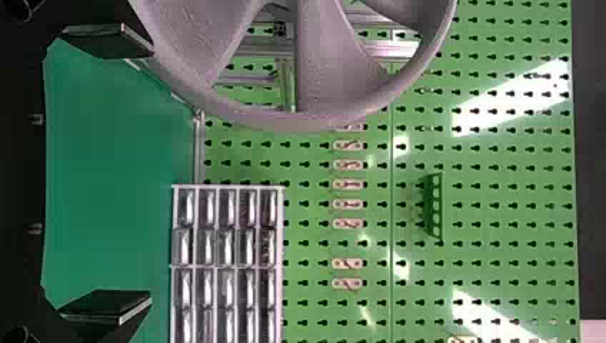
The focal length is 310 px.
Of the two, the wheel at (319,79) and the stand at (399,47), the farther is the stand.
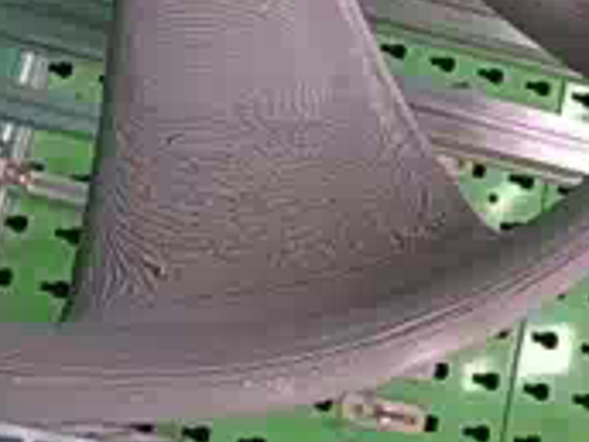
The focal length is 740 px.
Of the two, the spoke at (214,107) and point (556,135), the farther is point (556,135).
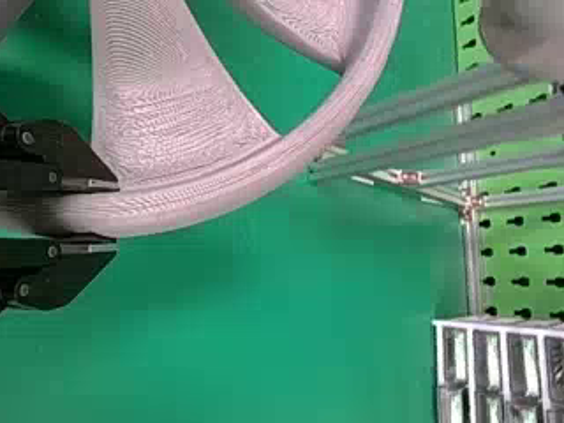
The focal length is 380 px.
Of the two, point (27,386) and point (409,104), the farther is point (409,104).
